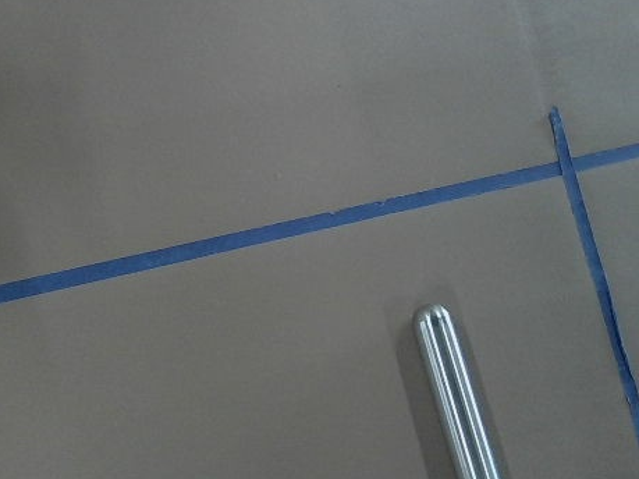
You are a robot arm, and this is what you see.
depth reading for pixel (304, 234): 15.4 in
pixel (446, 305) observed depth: 16.1 in
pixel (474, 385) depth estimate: 16.0 in
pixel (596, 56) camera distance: 18.0 in
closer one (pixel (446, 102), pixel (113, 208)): pixel (113, 208)
